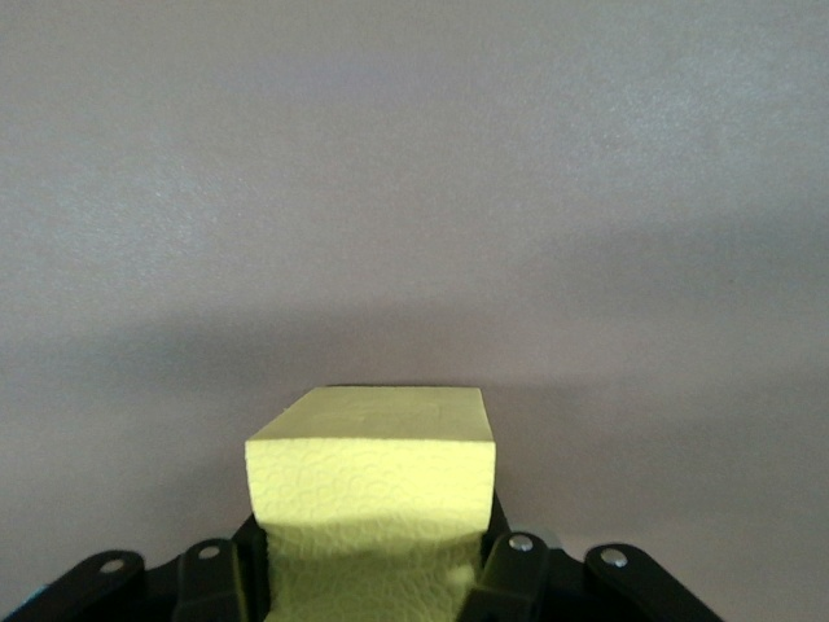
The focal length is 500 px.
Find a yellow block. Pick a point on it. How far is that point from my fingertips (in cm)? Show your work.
Where the fingertips would meet: at (384, 495), depth: about 16.4 cm
Yellow block: at (372, 478), depth: about 11.5 cm
Ahead = object depth - fingertip depth = 11.5 - 16.4 = -4.9 cm
Right of the fingertips: about 0.0 cm
Down from the fingertips: about -2.2 cm
Total distance = sqrt(ahead^2 + right^2 + down^2) = sqrt((-4.9)^2 + 0.0^2 + (-2.2)^2) = 5.4 cm
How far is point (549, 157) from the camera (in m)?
0.17
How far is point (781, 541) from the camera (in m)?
0.18
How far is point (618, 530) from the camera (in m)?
0.18
